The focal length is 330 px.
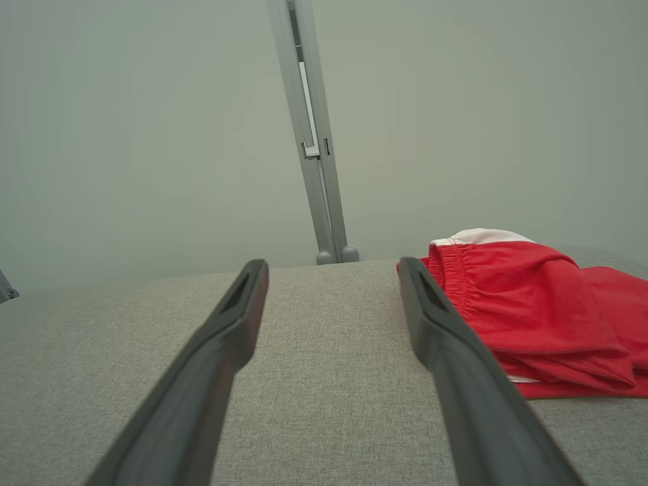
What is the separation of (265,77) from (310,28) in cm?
11.8

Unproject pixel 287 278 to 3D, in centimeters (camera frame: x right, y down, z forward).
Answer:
(-4.8, 4.8, 45.1)

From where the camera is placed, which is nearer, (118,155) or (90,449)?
(90,449)

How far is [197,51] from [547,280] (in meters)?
0.662

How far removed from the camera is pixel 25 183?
29.41 inches

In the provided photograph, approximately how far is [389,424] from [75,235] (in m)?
0.874

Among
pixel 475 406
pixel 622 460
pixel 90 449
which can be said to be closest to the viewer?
pixel 475 406

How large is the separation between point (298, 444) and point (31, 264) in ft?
3.190

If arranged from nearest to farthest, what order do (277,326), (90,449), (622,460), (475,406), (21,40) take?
(475,406), (622,460), (90,449), (277,326), (21,40)

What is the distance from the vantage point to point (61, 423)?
0.928ft

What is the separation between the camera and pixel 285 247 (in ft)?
2.553

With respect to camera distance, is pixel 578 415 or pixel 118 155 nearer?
pixel 578 415

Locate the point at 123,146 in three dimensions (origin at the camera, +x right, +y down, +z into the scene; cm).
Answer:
(-42.7, -20.7, 69.5)

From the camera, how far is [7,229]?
2.641 feet

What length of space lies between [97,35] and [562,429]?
34.45 inches

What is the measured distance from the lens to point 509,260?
0.952 ft

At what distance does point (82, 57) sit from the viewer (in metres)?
0.623

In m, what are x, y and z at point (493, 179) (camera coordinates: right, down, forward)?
(0.343, -0.128, 0.669)

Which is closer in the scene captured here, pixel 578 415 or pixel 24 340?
pixel 578 415

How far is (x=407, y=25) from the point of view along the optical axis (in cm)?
56.0

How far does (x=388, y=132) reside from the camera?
0.645m

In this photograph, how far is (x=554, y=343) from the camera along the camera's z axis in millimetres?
233
